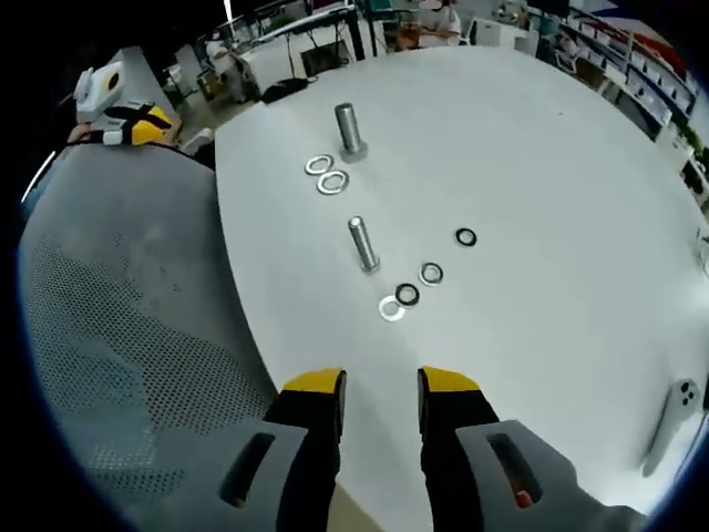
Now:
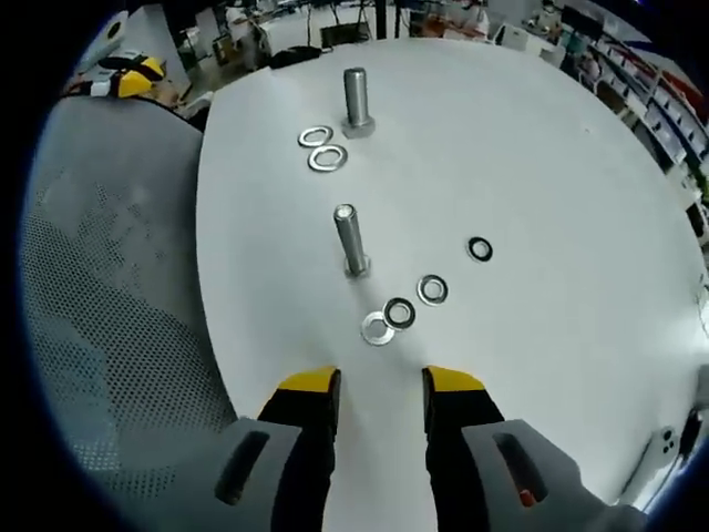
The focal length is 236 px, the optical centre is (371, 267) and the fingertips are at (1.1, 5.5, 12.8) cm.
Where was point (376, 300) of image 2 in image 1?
[387, 287]
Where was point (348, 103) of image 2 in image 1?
[342, 134]
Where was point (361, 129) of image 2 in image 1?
[357, 154]
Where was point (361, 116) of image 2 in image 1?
[355, 144]
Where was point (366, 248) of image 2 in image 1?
[374, 249]
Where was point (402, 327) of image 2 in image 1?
[410, 305]
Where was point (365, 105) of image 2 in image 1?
[357, 135]
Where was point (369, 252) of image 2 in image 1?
[376, 251]
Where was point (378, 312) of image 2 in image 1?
[390, 296]
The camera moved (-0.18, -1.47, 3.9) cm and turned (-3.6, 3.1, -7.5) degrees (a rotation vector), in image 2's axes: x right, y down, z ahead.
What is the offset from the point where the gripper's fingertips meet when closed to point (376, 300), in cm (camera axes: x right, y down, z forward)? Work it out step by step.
Same point in image 1: (387, 287)
Lens distortion: small
With the camera's turn undone = (387, 287) rotated by (3.6, -3.1, 7.5) degrees = (372, 273)
Disparity in y = 273 - 300 = -27 px
Pixels from centre = 273 - 267 = 6 px
Depth = (focal length * move down - pixels from centre * move ahead) / disparity = (236 * (-1.47) - 6 * 3.9) / (-27) = (-346.92 - 23.4) / (-27) = -370.32 / (-27) = 13.7 cm
Right of the camera = (x - centre x) * depth / focal length = (376 - 371) * 13.7 / 236 = 0.3 cm
Down from the camera = (y - centre y) * depth / focal length = (300 - 267) * 13.7 / 236 = 1.9 cm
From the fingertips = (right, down, depth) - fingertips = (0.3, 1.9, 13.7) - (1.1, 5.5, 12.8) = (-0.8, -3.6, 0.9) cm
Between the fingers? no
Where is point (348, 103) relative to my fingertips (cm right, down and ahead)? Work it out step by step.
Same point in image 1: (342, 134)
Lens distortion: too large to triangulate
Depth by eye: about 17.1 cm
Right of the camera: about -2.1 cm
Down from the camera: about -14.5 cm
From the fingertips = (right, down, depth) - fingertips = (-2.1, -14.5, 17.1) - (1.1, 5.5, 12.8) = (-3.2, -20.0, 4.3) cm
Between the fingers? no
